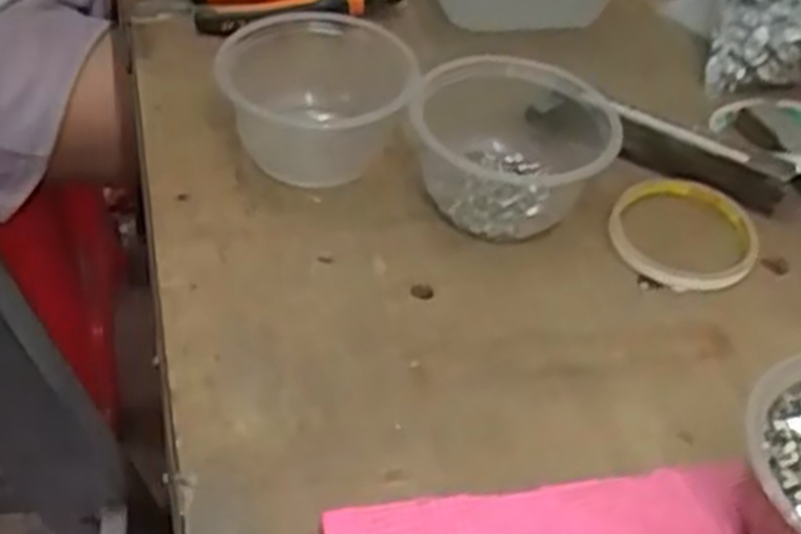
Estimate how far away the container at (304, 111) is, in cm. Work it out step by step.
Opposite edges: (213, 73), (419, 73)
Actual size ≈ 12.4 cm
Size in pixels = 419 − 213 = 206 px
Focal length ≈ 1050 px
Depth = focal length × actual size / size in pixels = 1050 × 12.4 / 206 = 63.2 cm
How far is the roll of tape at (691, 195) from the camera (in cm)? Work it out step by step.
Opposite edges: (608, 234), (758, 234)
Actual size ≈ 8.6 cm
Size in pixels = 758 − 608 = 150 px
Depth = focal length × actual size / size in pixels = 1050 × 8.6 / 150 = 60.2 cm
